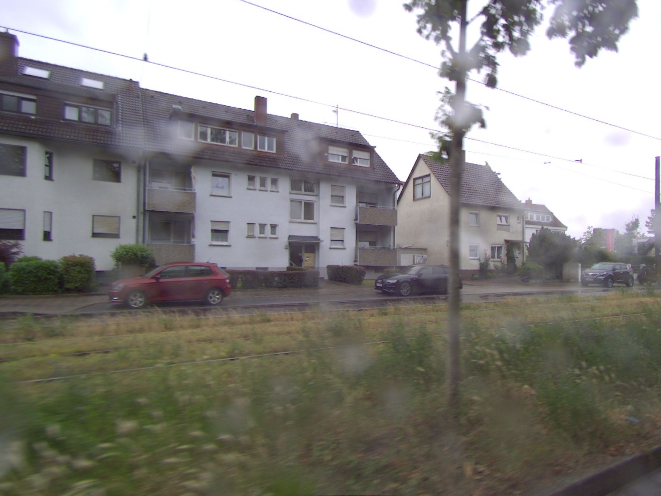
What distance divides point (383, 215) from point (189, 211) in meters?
12.8

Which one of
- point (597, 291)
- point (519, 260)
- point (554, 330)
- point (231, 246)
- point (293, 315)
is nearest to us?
point (554, 330)

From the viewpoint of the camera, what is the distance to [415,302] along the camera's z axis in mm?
12665

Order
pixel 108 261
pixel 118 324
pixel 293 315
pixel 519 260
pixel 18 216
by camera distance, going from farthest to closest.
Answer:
1. pixel 519 260
2. pixel 108 261
3. pixel 18 216
4. pixel 293 315
5. pixel 118 324

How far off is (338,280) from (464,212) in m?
15.0

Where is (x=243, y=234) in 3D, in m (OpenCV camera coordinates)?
(-5.13, -0.74, 24.64)

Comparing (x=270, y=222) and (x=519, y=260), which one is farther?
(x=519, y=260)

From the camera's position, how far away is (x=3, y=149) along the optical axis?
72.6 ft

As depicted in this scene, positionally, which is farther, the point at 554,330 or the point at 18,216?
the point at 18,216

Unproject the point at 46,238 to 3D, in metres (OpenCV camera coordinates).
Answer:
(-13.31, -0.43, 20.06)

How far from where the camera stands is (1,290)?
15695 millimetres

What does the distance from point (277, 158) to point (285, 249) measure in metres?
5.41

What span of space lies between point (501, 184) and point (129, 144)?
31.2m

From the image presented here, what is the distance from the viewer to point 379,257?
93.0ft

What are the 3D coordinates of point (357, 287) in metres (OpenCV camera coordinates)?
(1.36, 1.86, 19.64)

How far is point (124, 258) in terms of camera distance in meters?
17.4

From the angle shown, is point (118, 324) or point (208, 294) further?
point (208, 294)

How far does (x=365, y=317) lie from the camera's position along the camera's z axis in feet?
32.5

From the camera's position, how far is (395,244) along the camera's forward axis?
34554 mm

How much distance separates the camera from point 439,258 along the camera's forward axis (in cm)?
3399

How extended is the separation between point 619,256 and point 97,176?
40.9 metres

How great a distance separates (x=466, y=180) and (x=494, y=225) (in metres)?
4.59

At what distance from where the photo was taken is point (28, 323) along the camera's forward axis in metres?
8.47
